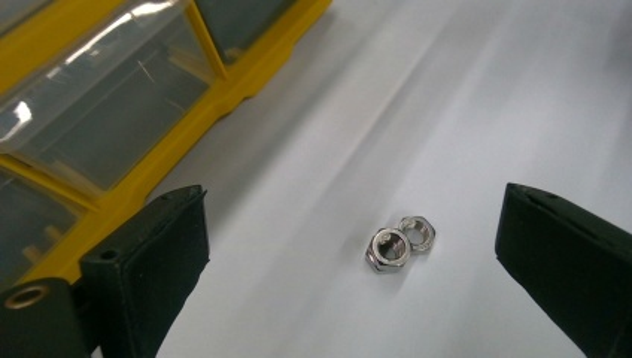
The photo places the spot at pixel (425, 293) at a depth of one hundred eighty-five millimetres.
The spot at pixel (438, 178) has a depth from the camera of two hundred fifteen millimetres.
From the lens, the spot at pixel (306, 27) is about two hundred seventy millimetres away.
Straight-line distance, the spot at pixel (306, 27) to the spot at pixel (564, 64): two hundred five millimetres.
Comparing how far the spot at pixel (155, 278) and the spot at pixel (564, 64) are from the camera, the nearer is the spot at pixel (155, 278).
